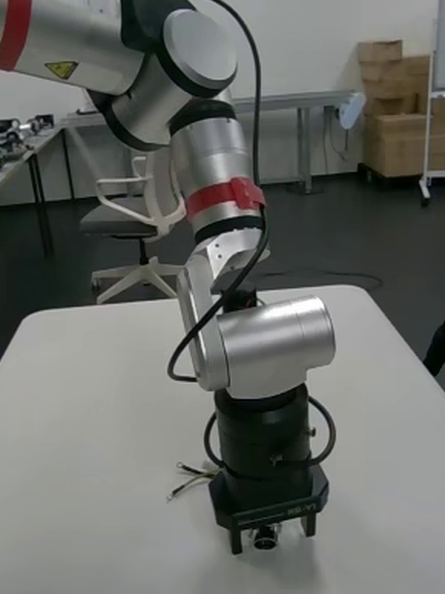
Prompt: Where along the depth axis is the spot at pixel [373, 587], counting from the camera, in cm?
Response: 59.1 centimeters

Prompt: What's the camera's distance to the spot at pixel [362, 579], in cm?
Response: 60.0 centimeters

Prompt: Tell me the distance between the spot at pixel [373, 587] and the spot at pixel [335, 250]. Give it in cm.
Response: 329.9 centimeters

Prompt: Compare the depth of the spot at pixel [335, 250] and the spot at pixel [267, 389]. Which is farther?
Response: the spot at pixel [335, 250]

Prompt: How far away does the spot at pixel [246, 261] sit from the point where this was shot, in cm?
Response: 52.3 centimeters

